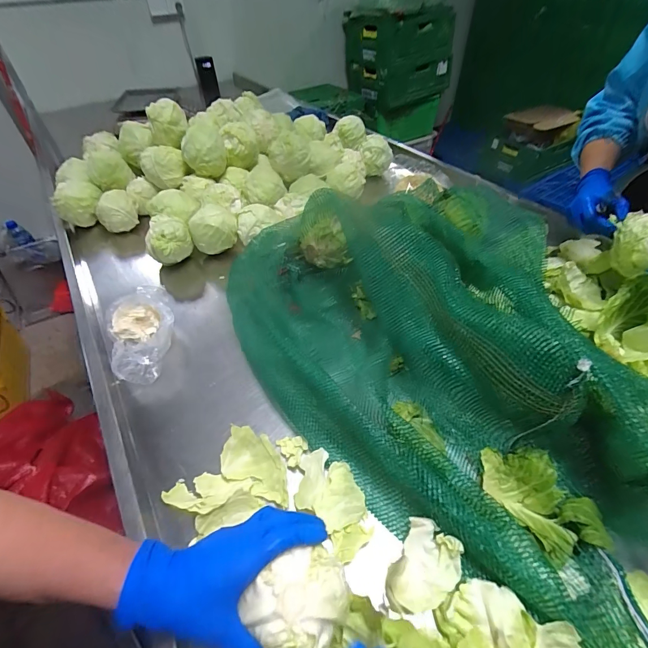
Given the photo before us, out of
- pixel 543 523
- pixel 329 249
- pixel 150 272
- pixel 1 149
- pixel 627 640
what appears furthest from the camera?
pixel 1 149

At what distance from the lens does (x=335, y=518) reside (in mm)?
446

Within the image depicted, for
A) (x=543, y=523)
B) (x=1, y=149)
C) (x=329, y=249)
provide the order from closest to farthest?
(x=543, y=523), (x=329, y=249), (x=1, y=149)

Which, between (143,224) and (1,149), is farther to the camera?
(1,149)

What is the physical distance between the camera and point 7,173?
137.9 centimetres

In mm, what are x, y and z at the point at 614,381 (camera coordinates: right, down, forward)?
(351, 69, 431)

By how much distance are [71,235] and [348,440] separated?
93.5 cm

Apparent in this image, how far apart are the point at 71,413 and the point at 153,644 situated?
1.349m

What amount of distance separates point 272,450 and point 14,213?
5.434 ft

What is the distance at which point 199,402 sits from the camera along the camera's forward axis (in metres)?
0.615

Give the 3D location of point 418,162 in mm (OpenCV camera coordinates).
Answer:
(275, -472, 1045)

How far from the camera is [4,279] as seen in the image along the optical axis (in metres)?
1.617

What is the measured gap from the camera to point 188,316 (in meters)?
0.752

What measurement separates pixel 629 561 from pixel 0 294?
2236 millimetres

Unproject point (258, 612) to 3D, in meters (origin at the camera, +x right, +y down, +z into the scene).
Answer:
(-0.057, 0.250, 0.310)

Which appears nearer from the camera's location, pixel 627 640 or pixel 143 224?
pixel 627 640

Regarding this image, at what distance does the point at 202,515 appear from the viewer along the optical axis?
1.468 ft

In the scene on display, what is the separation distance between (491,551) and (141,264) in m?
0.959

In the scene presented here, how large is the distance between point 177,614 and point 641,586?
1.631 feet

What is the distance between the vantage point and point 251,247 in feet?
2.825

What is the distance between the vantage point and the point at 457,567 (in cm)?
40.6

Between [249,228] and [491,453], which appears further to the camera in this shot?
[249,228]

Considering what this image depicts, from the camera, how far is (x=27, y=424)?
1.318 meters
